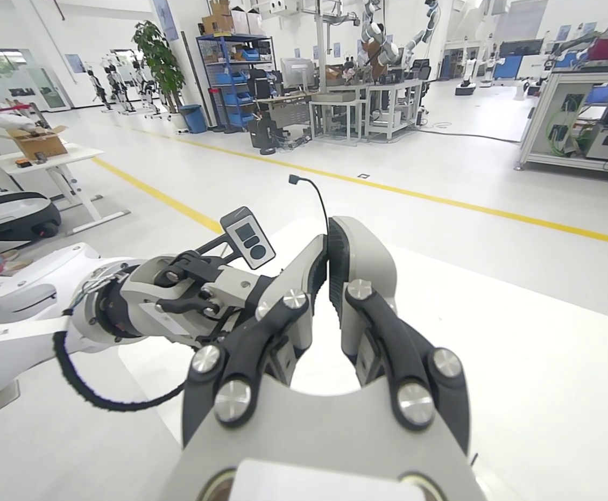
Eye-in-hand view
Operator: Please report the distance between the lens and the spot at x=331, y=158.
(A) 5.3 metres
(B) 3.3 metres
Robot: B
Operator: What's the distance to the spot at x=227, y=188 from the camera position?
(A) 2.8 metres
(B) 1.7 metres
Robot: A
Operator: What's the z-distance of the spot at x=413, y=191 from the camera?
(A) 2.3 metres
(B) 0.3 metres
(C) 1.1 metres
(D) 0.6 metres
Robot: A
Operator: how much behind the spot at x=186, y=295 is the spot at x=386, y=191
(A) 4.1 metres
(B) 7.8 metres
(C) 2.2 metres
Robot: C
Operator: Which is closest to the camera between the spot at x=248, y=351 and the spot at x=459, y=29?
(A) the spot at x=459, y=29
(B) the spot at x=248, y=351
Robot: B
